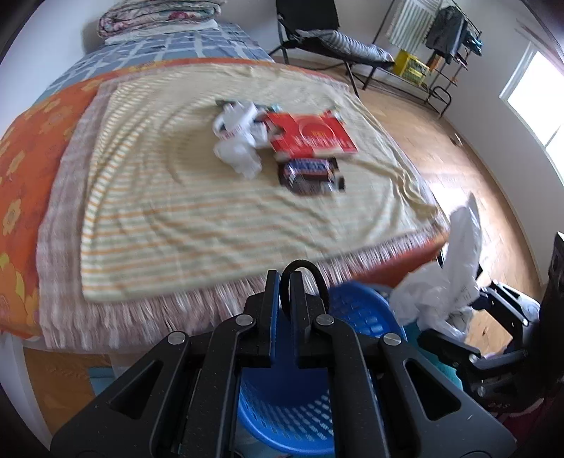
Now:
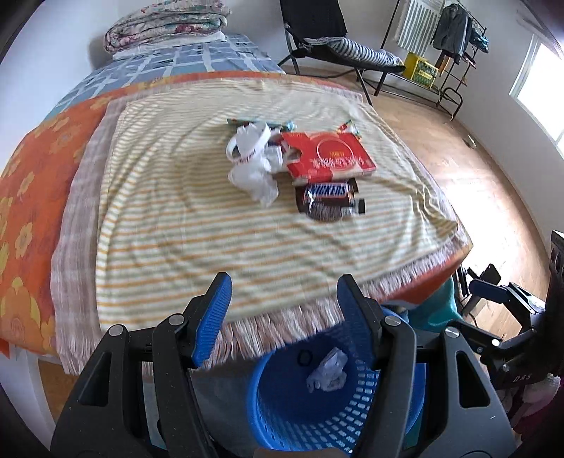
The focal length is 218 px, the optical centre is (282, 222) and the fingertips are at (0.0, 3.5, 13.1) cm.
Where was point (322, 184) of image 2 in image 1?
[303, 161]
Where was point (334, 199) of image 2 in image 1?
[315, 175]
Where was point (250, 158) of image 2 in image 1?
[236, 133]
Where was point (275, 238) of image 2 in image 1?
[257, 208]
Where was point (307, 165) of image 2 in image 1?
[289, 142]
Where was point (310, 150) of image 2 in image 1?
[294, 129]
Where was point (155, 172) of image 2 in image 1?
[144, 146]
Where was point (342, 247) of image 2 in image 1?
[321, 220]
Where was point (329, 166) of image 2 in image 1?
[311, 144]
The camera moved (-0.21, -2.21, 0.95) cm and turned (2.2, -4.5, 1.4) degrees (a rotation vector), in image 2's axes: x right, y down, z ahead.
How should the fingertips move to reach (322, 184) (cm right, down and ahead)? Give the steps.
Same point in image 1: (303, 161)
Lens distortion: too large to triangulate
Depth ~ 25.2 cm
Right of the camera = (x - centre x) * depth / focal length = (322 - 282) * 25.2 / 218 = 4.6 cm
Down from the camera = (y - centre y) * depth / focal length = (184 - 222) * 25.2 / 218 = -4.4 cm
Offset = (right, down, depth) - fingertips = (4.6, -4.4, 25.2) - (0.0, 3.5, 13.1) = (4.6, -7.9, 12.1) cm
Is that point where the fingertips would close? no
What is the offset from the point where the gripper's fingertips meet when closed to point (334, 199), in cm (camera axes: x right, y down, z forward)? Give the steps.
Same point in image 1: (315, 175)
Lens distortion: small
Corrected for the turn = (315, 175) rotated by (-2.2, 4.5, -1.4) degrees = (331, 182)
Disparity in y = 182 - 199 = -17 px
Pixels from centre = 182 - 222 = -40 px
Depth = (focal length * move down - pixels from centre * move ahead) / disparity = (218 * (-2.21) - (-40) * 0.95) / (-17) = (-481.78 - (-38)) / (-17) = -443.78 / (-17) = 26.1 cm
Right of the camera ~ 6.3 cm
Down from the camera ~ -2.9 cm
Offset = (right, down, depth) - fingertips = (6.3, -2.9, 26.1) - (0.0, 3.5, 13.1) = (6.3, -6.4, 13.0) cm
Is that point where the fingertips would close? no
